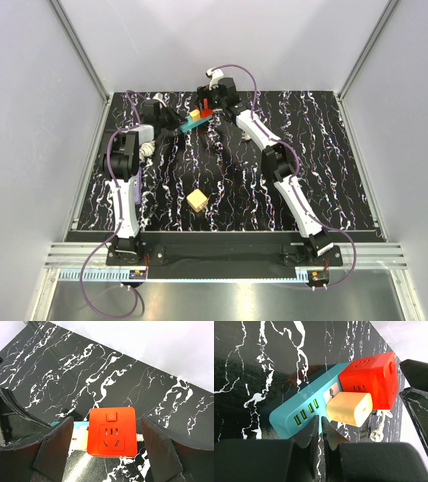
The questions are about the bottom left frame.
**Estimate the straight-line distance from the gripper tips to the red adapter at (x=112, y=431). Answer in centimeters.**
1.5

